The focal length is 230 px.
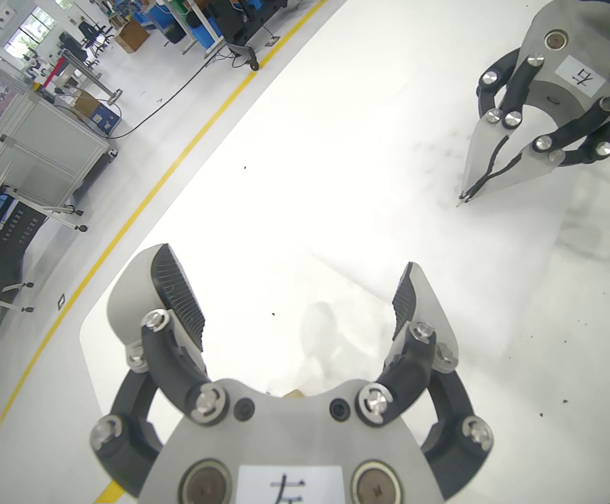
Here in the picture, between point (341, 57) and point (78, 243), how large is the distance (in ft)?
9.426

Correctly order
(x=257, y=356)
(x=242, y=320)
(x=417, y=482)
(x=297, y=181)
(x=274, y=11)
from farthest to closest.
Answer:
(x=274, y=11)
(x=297, y=181)
(x=242, y=320)
(x=257, y=356)
(x=417, y=482)

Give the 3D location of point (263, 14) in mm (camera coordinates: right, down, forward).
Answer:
(-286, -2049, 1840)

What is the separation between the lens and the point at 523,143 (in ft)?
0.700

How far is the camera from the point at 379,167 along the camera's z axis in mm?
267

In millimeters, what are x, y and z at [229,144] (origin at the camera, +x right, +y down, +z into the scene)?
(-118, -190, 398)

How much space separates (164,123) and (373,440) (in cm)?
293.3

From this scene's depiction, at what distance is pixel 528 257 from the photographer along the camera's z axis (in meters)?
0.185

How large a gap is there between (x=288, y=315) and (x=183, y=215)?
25.9 cm

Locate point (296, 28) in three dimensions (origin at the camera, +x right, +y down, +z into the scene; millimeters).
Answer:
(-5, -1888, 1825)

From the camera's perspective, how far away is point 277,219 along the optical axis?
0.986 feet

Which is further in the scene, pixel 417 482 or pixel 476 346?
pixel 476 346

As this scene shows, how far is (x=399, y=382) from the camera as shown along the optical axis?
6.7 centimetres

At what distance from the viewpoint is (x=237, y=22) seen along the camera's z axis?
1739 mm

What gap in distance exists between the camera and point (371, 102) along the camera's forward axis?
30.4cm

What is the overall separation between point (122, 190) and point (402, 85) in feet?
8.544

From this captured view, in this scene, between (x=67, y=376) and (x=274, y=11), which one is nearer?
(x=67, y=376)

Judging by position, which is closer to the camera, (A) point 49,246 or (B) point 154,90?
(A) point 49,246

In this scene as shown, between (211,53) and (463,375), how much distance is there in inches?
132.08

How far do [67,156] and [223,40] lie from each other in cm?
206.9

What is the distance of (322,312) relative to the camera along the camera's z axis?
24.0cm

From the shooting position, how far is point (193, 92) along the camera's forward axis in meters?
2.235

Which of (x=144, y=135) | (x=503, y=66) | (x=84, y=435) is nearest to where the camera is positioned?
(x=503, y=66)
